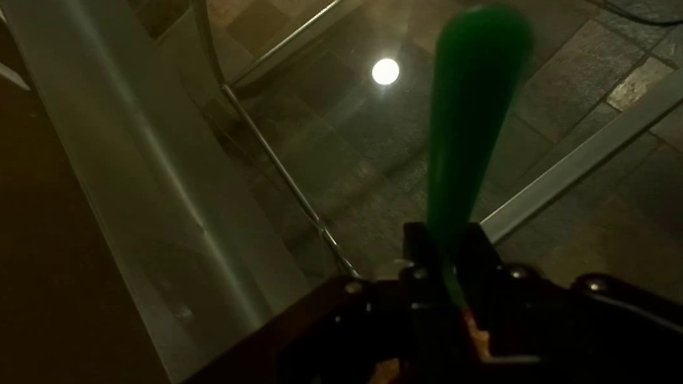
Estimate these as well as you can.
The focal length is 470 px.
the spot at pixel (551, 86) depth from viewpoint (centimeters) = 109.0
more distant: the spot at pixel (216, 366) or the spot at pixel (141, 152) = spot at pixel (141, 152)
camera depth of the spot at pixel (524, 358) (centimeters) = 9.9
